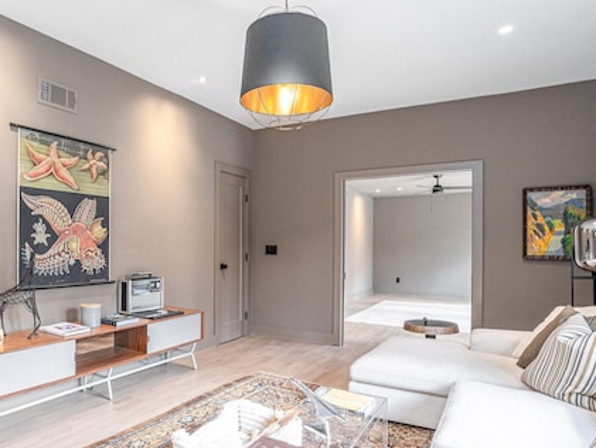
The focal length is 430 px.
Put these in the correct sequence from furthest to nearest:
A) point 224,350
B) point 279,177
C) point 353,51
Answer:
point 279,177, point 224,350, point 353,51

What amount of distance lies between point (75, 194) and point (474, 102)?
423 centimetres

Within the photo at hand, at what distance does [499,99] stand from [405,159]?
3.55 ft

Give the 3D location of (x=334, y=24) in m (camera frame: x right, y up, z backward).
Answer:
(0.25, 1.47, -3.34)

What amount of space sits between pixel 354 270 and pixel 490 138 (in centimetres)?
545

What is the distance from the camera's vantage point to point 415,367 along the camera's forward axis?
3.02 meters

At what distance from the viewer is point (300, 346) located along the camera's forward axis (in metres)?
5.36

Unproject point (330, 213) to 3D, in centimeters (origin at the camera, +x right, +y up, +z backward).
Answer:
(39, 13, -566)

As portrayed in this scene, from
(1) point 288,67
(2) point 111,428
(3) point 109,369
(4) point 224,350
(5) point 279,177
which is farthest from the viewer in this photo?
(5) point 279,177

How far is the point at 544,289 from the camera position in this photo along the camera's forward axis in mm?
4725

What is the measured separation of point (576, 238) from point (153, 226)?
3816 mm

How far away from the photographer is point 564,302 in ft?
15.3

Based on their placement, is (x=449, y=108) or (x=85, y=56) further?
(x=449, y=108)

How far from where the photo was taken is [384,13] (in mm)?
3213

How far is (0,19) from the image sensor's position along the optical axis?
295 centimetres

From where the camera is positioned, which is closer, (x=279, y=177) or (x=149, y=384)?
(x=149, y=384)

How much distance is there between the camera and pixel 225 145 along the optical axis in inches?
216

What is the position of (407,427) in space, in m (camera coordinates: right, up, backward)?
(0.72, -1.38, -2.98)

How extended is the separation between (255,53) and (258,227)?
12.9ft

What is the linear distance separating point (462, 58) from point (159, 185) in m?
3.05

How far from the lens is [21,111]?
3073mm

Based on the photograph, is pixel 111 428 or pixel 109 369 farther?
pixel 109 369

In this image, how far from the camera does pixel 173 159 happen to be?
458cm
